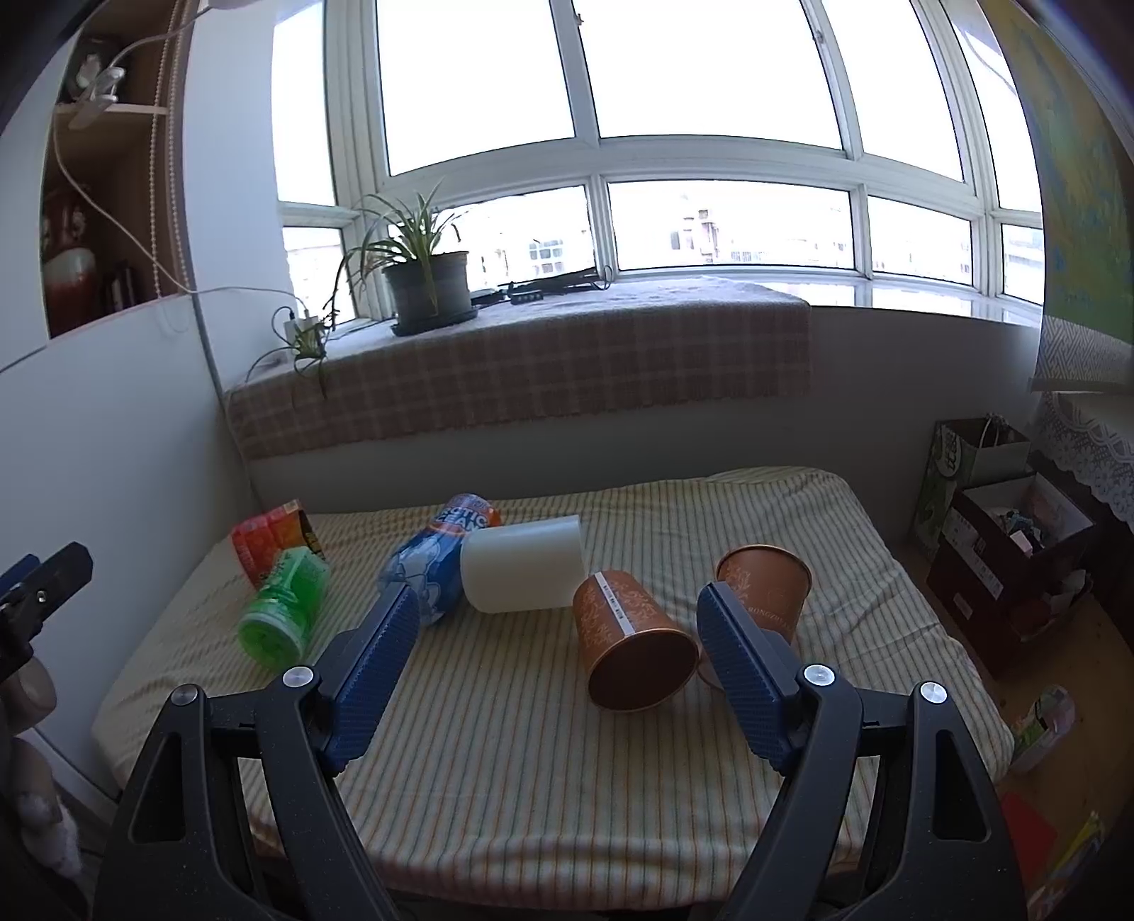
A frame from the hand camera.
direct distance the brown paper cup @ (x=636, y=654)–the striped cloth @ (x=494, y=788) (cm) = 12.4
the green bottle @ (x=277, y=625) → the white cup @ (x=514, y=567) length (cm) = 20.3
deeper object, the white cup @ (x=514, y=567) vs the striped cloth @ (x=494, y=788) = white cup
the white cup @ (x=514, y=567) width estimate (cm) = 9.3
